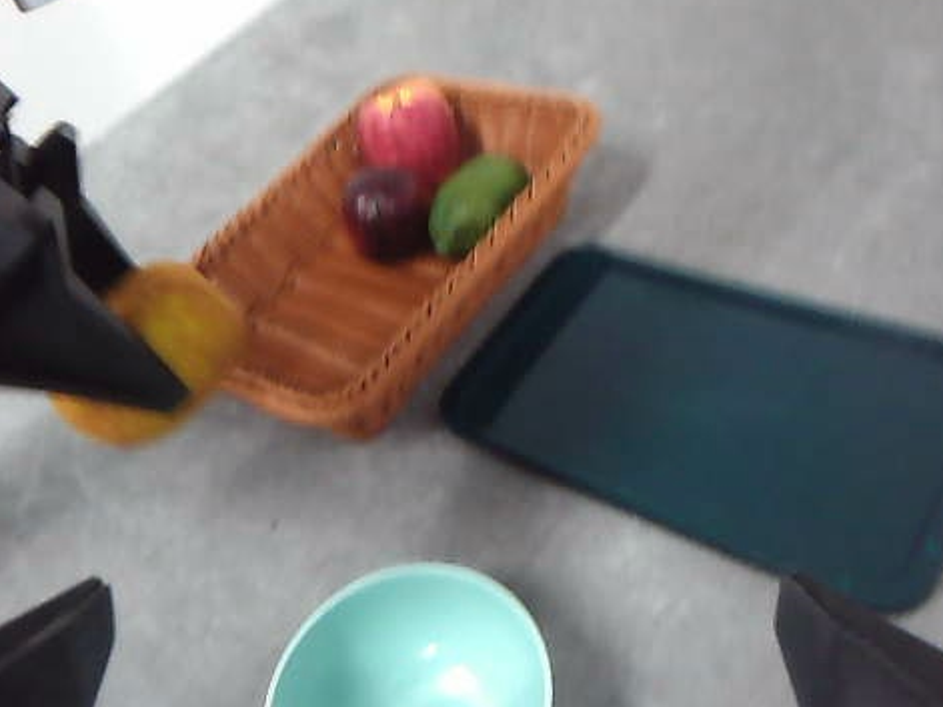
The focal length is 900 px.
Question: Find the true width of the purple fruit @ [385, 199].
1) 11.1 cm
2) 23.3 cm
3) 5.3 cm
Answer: 3

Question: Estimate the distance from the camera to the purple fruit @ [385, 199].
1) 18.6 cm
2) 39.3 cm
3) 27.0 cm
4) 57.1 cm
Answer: 4

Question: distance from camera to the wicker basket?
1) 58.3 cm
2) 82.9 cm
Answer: 1

